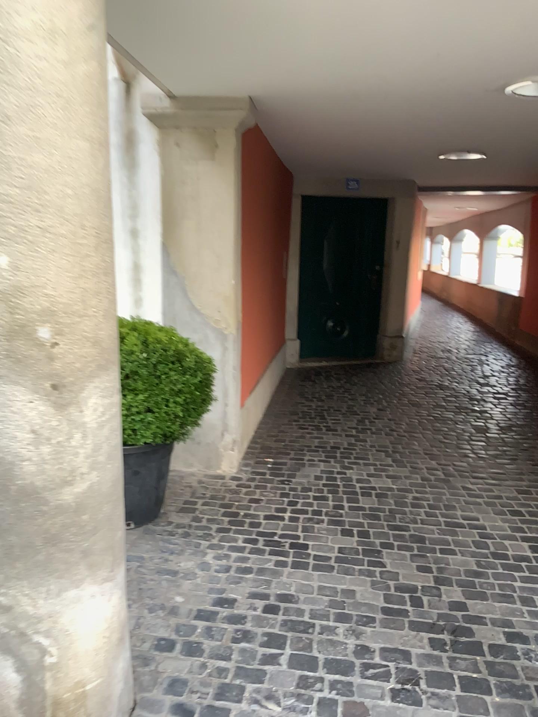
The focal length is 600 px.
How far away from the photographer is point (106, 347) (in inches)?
63.1

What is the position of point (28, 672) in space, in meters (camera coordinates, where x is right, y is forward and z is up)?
(-0.64, 1.60, -0.84)

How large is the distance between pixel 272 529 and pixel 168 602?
0.74m

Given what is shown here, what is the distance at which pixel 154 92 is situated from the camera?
10.4 feet

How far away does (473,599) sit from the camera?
7.97ft

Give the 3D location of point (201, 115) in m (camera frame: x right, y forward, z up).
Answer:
(-0.37, 3.29, 1.32)

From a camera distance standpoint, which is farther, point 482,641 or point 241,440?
point 241,440

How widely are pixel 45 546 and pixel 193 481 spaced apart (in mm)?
2003

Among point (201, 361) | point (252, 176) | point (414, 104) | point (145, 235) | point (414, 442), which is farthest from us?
point (252, 176)

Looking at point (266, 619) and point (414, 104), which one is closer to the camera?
point (266, 619)

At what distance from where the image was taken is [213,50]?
7.91 ft

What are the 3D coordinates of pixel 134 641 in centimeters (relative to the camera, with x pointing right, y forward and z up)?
(-48, 213, -101)

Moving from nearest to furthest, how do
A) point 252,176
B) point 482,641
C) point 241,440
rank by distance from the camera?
point 482,641 → point 241,440 → point 252,176

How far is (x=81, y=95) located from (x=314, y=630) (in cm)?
191

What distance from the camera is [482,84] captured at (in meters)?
2.85

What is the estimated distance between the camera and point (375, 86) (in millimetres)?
2889

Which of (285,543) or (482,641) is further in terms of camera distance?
(285,543)

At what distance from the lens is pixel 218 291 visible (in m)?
3.47

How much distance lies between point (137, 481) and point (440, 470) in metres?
1.92

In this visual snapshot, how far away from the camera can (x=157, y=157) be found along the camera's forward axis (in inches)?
133

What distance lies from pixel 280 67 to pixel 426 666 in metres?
2.43

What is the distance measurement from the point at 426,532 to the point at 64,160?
94.7 inches

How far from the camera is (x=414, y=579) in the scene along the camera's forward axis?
2.56m
